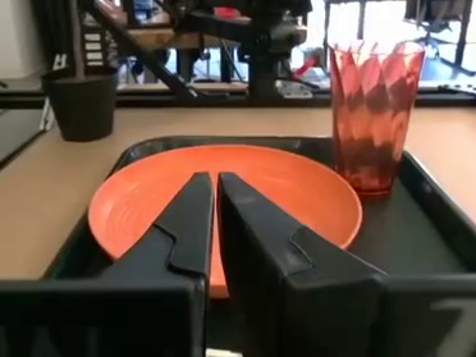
Question: To find the tray @ (419,239) in a copy of this photo rotated 180 degrees, should you look on the right or left?
Answer: left

Question: With sorted(objs, key=lambda o: -o.x), would the tray @ (419,239) appear before or after a detection at the image's centre column?
Answer: before

